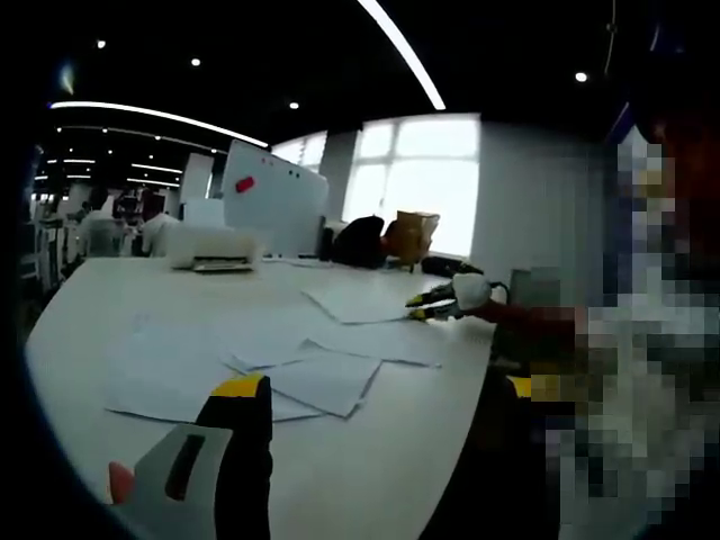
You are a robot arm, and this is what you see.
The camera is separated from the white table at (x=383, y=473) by 0.13 metres.
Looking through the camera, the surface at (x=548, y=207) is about 1.93 metres away.
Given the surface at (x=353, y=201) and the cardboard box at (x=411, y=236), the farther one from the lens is the surface at (x=353, y=201).
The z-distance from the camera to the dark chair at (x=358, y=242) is 1.64 metres.
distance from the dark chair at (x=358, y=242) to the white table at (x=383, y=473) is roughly 1.56 metres
